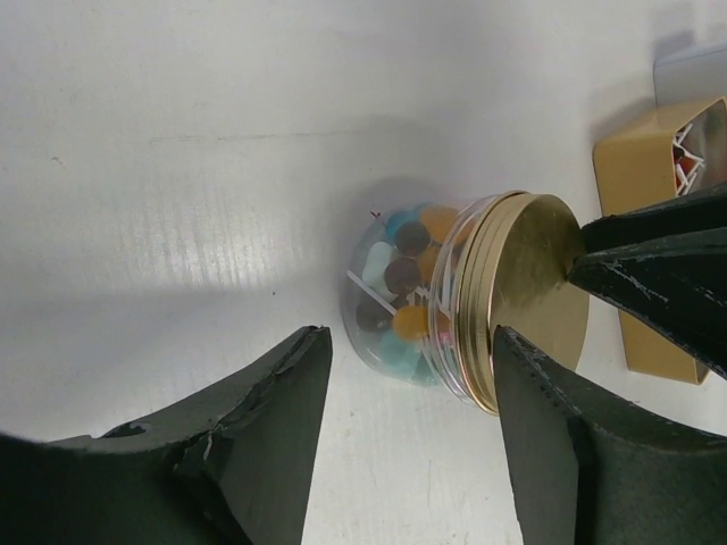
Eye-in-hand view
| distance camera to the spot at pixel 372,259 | 20.1cm |
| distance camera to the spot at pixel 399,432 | 22.5cm |
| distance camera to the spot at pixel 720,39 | 46.3cm |
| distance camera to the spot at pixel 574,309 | 18.9cm |
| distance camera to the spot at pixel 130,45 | 15.2cm |
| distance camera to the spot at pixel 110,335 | 15.3cm |
